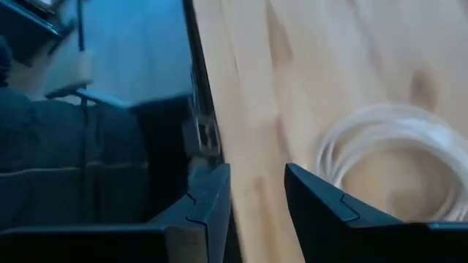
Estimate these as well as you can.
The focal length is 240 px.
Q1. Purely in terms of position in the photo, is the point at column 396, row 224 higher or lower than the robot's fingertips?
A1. lower

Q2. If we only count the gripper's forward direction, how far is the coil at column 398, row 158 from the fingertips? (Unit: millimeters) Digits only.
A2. 130

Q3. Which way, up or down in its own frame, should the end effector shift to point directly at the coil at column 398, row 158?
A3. down

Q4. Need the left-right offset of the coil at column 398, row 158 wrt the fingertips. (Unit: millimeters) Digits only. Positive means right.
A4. +160

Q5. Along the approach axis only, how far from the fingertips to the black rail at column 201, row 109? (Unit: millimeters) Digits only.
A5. 236

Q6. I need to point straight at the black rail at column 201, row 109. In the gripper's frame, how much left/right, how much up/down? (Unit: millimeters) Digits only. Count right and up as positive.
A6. (-65, -37)

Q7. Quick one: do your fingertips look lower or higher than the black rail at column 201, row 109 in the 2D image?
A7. lower

